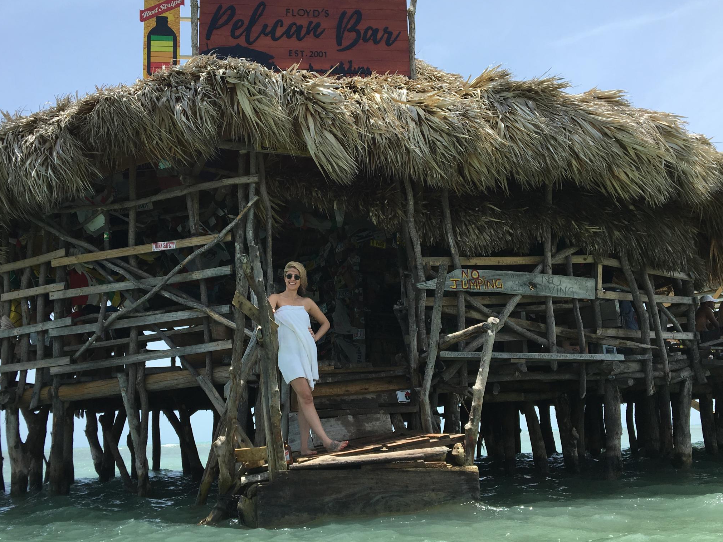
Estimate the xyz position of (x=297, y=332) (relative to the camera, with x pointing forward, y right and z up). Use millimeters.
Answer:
(6679, -572, -553)

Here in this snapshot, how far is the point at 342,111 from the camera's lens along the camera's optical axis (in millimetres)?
8195

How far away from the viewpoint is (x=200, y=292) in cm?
991

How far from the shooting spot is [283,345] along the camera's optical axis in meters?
6.71

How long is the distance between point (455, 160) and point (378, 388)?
2.79 meters

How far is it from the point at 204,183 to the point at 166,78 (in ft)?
4.01

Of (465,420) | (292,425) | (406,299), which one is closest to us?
(292,425)

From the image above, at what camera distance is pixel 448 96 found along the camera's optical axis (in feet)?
29.6

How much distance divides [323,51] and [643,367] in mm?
6115

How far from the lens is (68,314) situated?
956 centimetres

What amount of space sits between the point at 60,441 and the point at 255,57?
18.4 ft

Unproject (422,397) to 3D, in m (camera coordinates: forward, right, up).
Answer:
(8.43, 0.68, -1.42)

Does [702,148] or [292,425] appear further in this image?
[702,148]

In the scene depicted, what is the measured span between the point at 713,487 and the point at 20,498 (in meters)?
8.53

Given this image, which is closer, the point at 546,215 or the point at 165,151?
the point at 165,151

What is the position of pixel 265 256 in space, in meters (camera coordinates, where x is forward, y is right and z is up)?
(8.60, -1.11, 0.17)

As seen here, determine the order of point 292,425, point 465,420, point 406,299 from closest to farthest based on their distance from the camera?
point 292,425 → point 406,299 → point 465,420

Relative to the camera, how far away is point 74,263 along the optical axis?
8873 mm

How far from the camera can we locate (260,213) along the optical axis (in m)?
8.53

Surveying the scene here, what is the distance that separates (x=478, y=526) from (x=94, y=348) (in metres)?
5.30

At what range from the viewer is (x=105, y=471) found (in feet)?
42.8

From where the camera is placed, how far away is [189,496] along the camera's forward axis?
9.79 meters

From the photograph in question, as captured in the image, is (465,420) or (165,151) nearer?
(165,151)
